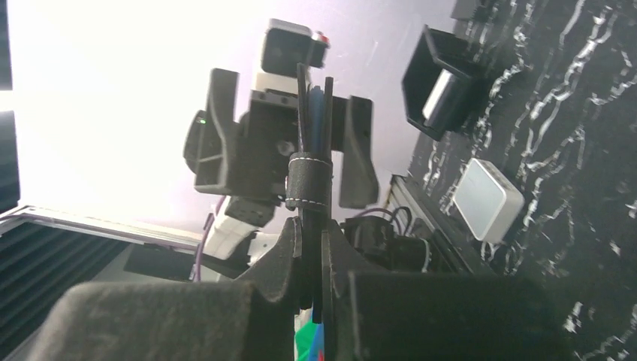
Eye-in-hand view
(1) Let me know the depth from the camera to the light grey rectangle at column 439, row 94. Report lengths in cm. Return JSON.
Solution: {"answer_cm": 51.2}
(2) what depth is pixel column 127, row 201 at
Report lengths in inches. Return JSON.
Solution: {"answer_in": 33.4}
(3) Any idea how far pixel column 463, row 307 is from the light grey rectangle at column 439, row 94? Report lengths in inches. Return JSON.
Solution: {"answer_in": 21.0}
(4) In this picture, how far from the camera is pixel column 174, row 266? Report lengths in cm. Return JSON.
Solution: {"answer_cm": 89.0}
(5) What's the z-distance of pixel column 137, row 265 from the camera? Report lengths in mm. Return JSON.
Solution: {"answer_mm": 899}
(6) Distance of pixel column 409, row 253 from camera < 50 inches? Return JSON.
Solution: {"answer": true}
